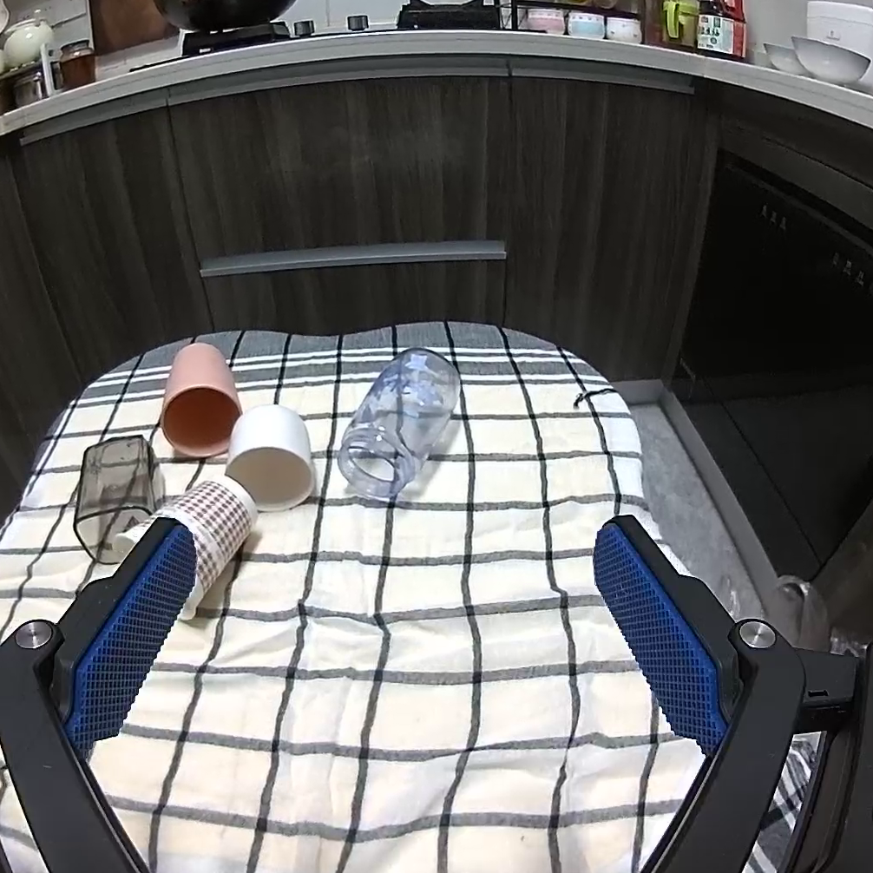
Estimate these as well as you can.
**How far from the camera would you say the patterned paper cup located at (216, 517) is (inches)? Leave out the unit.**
13.5

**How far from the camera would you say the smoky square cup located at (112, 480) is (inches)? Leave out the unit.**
14.6

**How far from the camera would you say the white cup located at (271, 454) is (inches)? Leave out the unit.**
15.0

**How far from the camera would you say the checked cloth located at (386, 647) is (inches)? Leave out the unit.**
12.2

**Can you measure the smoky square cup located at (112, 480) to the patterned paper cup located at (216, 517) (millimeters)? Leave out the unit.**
104

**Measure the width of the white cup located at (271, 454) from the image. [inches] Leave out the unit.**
2.5

